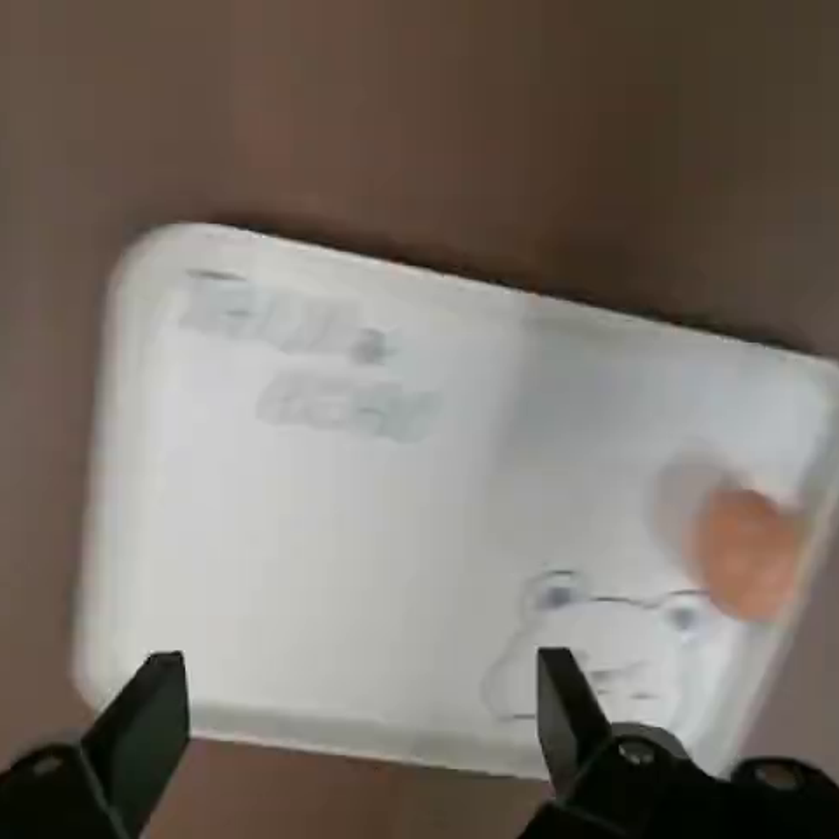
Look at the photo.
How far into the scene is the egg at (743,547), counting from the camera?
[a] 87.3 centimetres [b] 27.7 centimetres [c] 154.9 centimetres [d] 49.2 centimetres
[b]
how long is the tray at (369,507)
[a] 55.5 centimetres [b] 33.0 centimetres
[b]
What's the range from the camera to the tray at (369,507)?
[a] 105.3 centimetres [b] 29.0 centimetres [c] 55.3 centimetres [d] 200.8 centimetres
[b]
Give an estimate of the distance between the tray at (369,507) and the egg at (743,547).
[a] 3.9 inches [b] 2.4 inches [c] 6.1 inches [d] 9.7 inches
[c]
